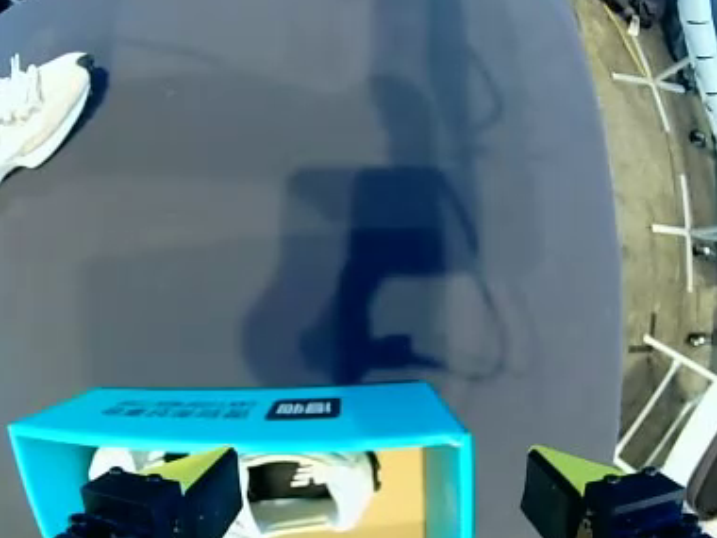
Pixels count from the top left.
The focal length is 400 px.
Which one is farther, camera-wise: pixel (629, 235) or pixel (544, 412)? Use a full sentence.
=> Between pixel (544, 412) and pixel (629, 235), the one that lies farther from the camera is pixel (629, 235).
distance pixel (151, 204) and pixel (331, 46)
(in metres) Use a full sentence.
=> Measured point to point, pixel (151, 204) and pixel (331, 46) are 0.250 m apart.
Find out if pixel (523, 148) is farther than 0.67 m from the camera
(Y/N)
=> N
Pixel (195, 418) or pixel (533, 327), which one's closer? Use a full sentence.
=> In the comparison between pixel (533, 327) and pixel (195, 418), the closer to the camera is pixel (195, 418).
